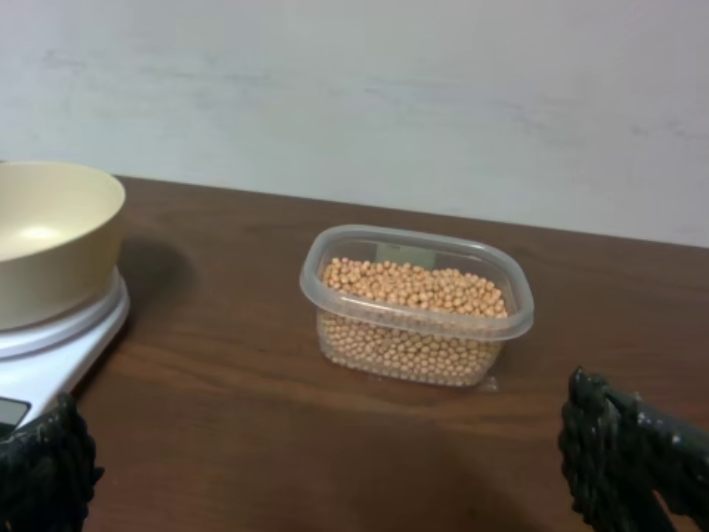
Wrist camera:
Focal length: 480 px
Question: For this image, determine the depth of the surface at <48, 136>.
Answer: about 23.8 in

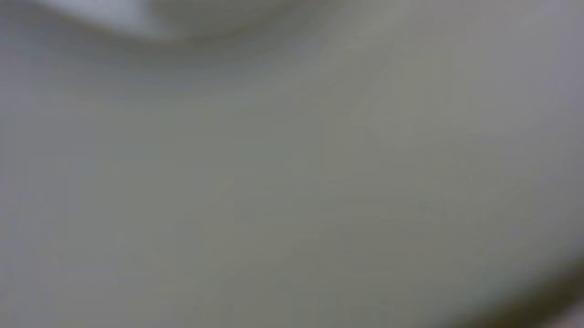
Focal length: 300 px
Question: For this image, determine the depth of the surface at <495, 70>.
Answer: about 4.7 in

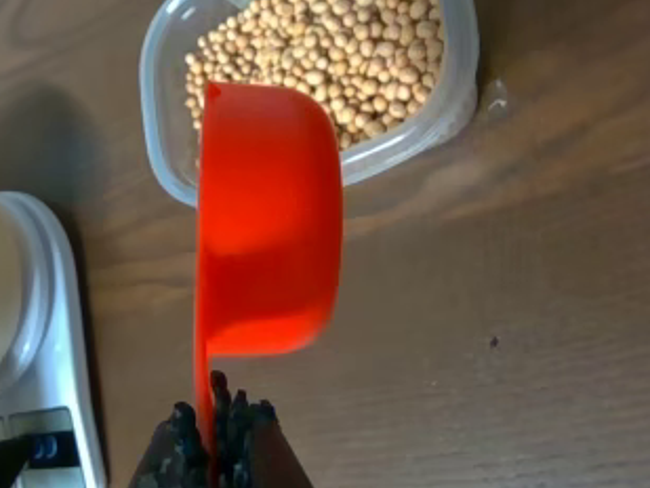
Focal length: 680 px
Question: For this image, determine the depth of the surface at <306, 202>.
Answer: about 4.1 in

